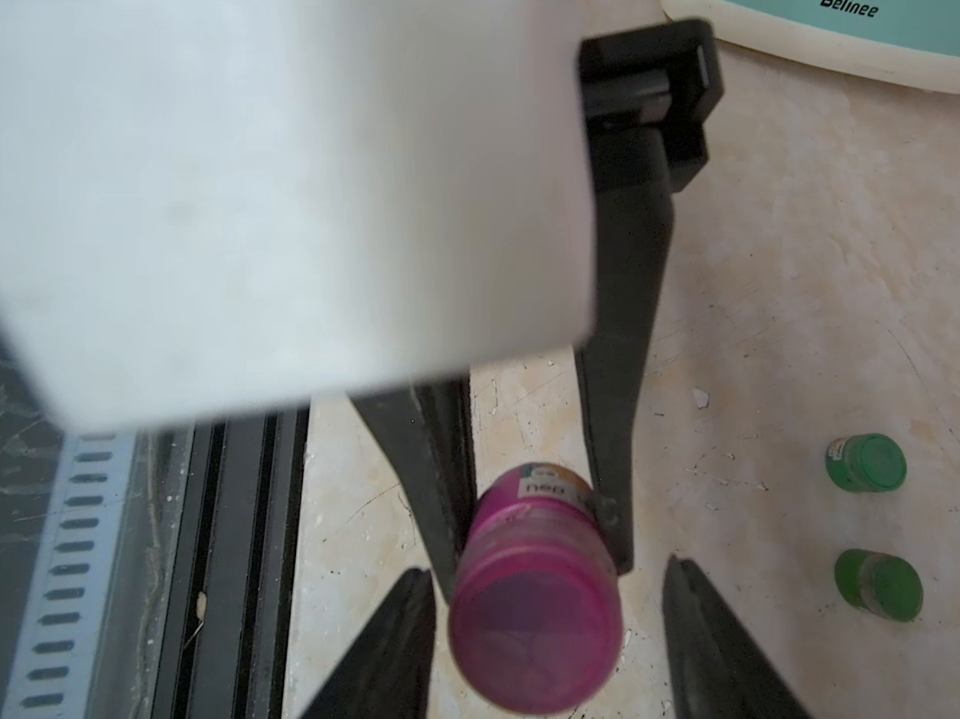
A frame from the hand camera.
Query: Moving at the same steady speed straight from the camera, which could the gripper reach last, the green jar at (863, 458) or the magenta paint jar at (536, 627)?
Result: the green jar
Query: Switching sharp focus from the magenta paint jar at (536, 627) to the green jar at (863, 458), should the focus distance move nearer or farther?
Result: farther
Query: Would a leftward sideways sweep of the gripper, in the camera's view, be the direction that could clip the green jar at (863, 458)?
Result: no
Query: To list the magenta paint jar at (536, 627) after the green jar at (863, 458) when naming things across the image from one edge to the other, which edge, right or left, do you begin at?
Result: right
